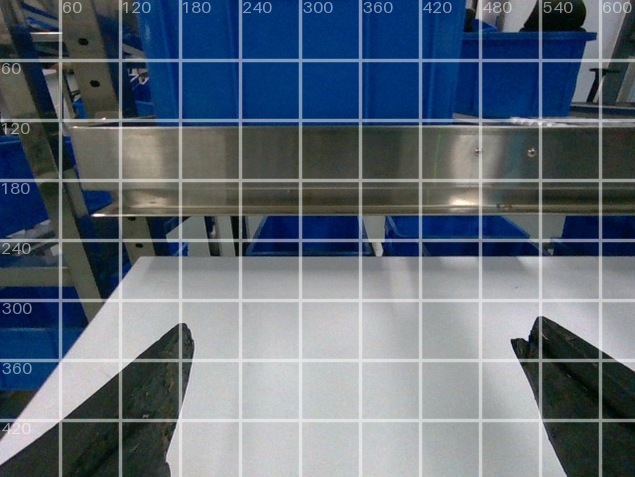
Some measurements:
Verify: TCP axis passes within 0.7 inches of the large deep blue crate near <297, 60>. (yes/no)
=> No.
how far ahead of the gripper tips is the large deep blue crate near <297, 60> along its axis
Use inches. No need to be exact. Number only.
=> 15
